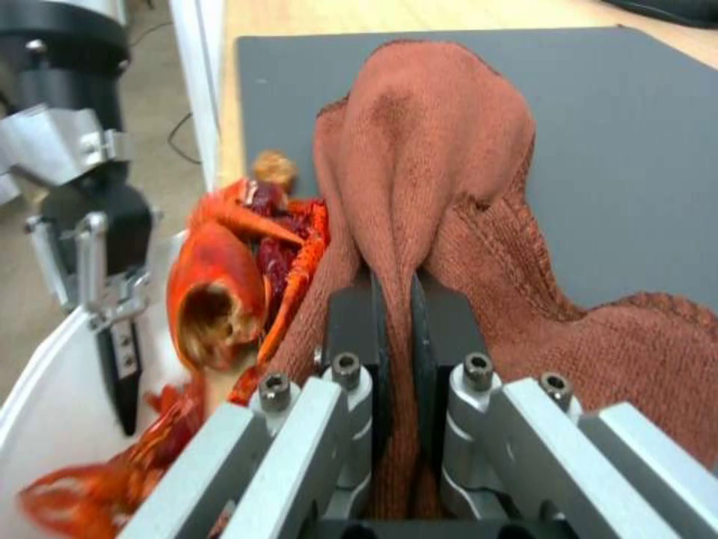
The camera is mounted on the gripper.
Ranking point column 407, row 260 and point column 78, row 83 by distance from the camera, which comes out farther? -> point column 78, row 83
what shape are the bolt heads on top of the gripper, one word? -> round
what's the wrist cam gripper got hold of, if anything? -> a reddish-brown cloth
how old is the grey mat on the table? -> Can't tell the mat's age from a photo.
please estimate depth for the container at column 45, row 390 -> approximately 19.6 cm
How far are the container at column 45, row 390 and point column 108, row 144 from each other? -> approximately 10.7 cm
